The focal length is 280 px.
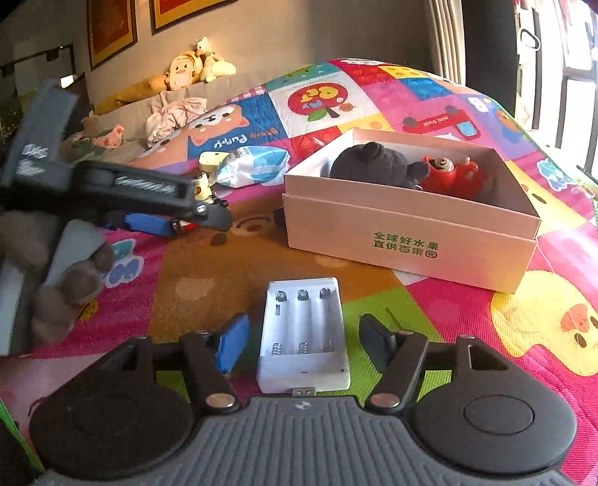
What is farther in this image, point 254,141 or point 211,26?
point 211,26

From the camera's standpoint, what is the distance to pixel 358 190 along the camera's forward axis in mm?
190

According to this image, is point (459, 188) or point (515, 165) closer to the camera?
point (459, 188)

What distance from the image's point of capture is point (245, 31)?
1.197 metres

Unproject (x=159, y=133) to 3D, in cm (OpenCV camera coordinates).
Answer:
(-68.5, -57.3, 111.5)

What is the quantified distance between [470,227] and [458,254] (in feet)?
0.076

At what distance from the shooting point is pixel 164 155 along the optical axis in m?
0.475

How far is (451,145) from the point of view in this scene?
0.297 m

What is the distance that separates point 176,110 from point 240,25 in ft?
2.227

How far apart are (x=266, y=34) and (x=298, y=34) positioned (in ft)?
0.616

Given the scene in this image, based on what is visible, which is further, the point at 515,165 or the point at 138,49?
the point at 138,49

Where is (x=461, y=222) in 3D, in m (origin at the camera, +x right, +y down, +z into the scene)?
(0.106, -0.021, 0.166)

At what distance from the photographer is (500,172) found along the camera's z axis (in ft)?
0.797

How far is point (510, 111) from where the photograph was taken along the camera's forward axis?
833 mm

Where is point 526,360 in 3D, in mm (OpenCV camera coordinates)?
(146, 70, 128)

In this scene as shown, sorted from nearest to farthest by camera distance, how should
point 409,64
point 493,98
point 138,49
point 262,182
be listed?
point 262,182 → point 493,98 → point 409,64 → point 138,49

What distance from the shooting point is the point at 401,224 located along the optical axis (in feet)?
0.615

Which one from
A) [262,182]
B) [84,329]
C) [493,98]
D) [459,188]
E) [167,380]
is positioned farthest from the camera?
[493,98]

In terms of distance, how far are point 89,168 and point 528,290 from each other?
0.321 metres

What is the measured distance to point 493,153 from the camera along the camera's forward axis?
269mm

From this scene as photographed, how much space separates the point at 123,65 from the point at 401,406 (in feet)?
8.102

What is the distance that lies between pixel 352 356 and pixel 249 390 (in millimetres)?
59

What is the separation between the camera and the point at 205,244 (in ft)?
0.881
